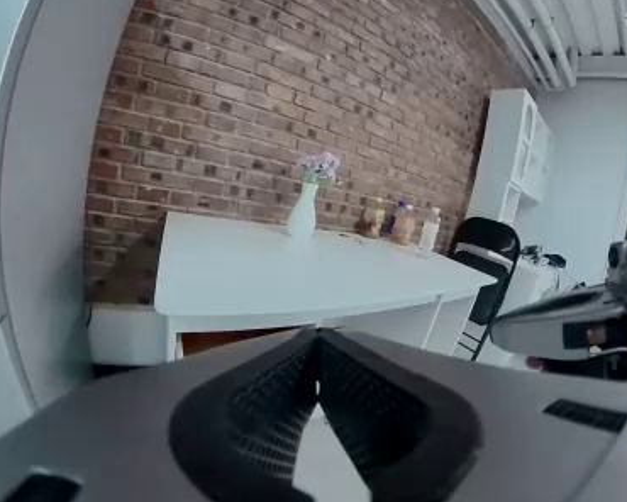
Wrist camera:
Q: Which of point (360,406) and the desk at (285,268) is at the greater distance from the camera? Tell me briefly.
A: Looks like the desk at (285,268).
Q: camera to point (341,80) distance pls
[inches] Tell me briefly.
A: Around 37.3 inches.
Q: depth of point (548,168)
[inches] Tell me briefly.
A: About 71.4 inches.
Q: Please tell me whether point (495,55) or point (224,146) is farther from the camera. Tell me briefly.
A: Point (495,55) is deeper.
Q: What's the camera depth reading for point (260,160), in inches? Tell me briefly.
A: Looks like 36.7 inches.
Q: Calculate the distance from the desk at (285,268) to point (365,26). [inches] Tell me briefly.
A: It's about 45.3 inches.
Q: Point (365,26) is how far from the camera, in inches? Tell me briefly.
A: Close to 35.0 inches.
Q: What's the 3D distance point (495,55) to point (260,160), in inches? Tell me briefly.
A: Looks like 83.5 inches.
